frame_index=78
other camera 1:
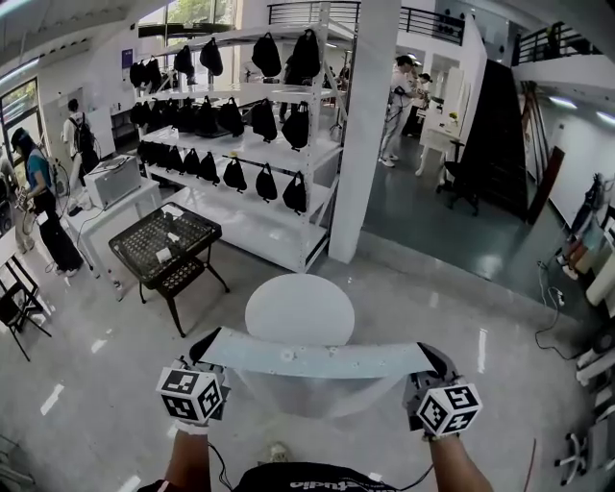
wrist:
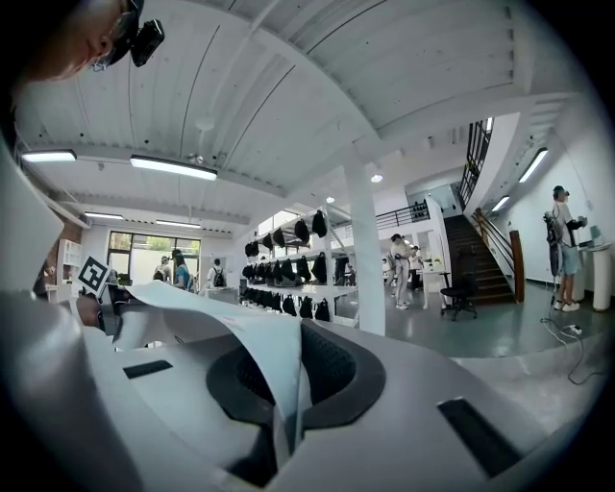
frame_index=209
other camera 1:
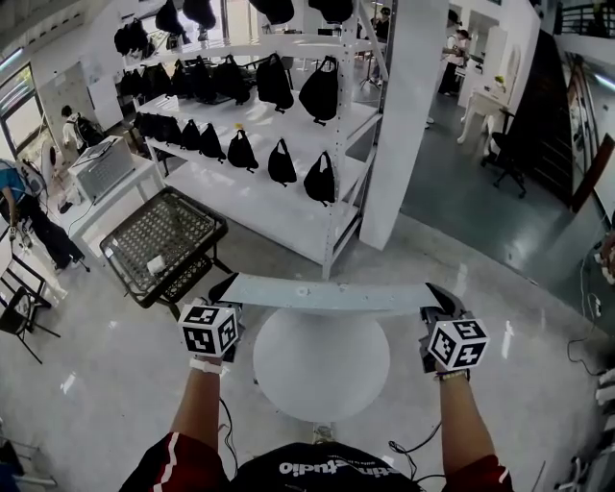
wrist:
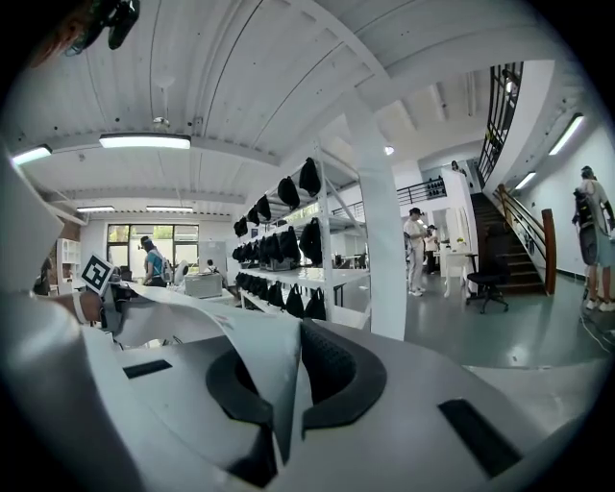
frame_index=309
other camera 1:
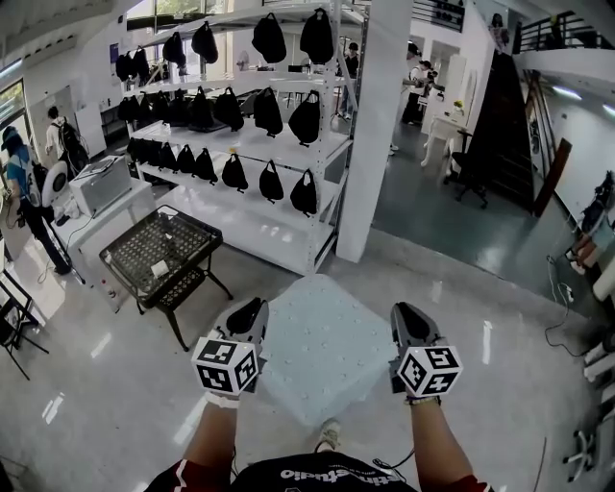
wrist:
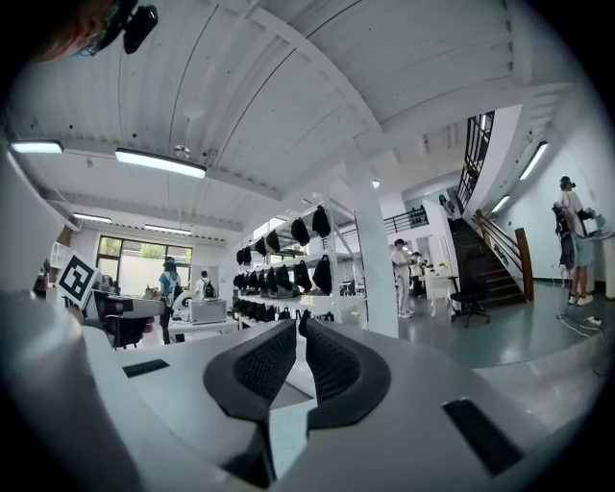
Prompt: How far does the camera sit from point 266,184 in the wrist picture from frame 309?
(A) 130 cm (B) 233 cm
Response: B

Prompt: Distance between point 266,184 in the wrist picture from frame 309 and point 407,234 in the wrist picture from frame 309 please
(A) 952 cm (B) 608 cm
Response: B

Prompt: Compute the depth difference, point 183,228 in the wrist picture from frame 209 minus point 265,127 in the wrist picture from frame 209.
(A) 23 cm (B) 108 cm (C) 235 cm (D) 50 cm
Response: C

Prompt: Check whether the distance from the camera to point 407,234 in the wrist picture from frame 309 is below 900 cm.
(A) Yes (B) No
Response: A

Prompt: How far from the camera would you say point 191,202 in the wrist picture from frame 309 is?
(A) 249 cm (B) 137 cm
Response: A

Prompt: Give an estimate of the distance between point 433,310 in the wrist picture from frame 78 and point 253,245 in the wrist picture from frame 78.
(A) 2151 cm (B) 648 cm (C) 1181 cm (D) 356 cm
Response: D

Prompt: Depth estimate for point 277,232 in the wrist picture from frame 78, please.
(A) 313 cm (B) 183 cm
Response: B

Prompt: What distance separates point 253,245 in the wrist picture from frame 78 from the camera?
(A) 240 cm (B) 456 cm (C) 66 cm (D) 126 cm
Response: A

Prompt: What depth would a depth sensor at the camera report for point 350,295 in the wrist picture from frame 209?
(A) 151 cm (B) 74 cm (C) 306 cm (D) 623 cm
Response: C

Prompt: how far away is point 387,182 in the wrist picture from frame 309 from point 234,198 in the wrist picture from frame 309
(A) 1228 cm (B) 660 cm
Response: B

